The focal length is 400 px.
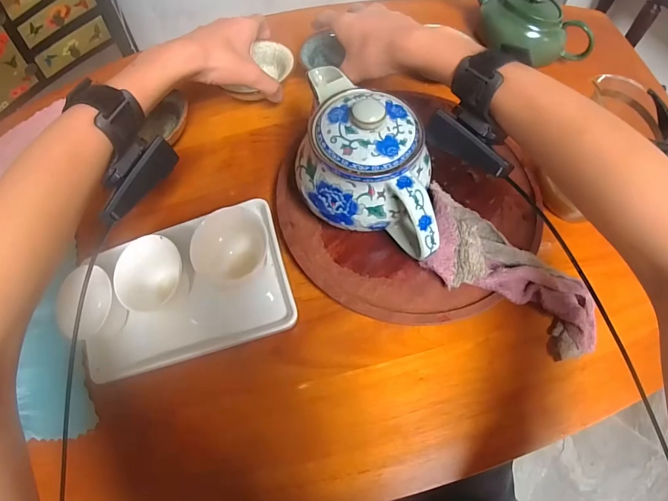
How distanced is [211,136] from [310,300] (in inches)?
8.53

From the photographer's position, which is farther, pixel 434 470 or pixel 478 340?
pixel 478 340

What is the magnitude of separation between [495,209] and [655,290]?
0.191 metres

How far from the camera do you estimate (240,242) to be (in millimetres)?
341

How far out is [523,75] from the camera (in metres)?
0.220

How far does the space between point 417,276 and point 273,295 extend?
0.401 feet

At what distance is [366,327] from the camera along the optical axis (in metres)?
0.338

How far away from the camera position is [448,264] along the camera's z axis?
0.315 meters

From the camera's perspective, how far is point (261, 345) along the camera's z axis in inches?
13.10

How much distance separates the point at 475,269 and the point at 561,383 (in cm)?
13.5

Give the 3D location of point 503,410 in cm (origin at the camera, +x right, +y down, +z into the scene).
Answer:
(14.3, 13.5, 30.1)

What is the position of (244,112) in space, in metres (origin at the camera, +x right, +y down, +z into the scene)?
(-0.104, -0.158, 0.435)

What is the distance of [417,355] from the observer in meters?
0.326

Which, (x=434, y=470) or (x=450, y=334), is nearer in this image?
(x=434, y=470)

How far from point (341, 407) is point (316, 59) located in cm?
36.6

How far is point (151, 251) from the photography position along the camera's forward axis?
308 mm

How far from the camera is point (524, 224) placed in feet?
1.135

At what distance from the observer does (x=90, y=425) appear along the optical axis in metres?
0.304

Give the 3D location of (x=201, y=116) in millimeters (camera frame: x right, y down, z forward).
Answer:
(-157, -158, 437)

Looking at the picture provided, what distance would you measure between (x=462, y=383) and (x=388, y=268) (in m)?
0.117
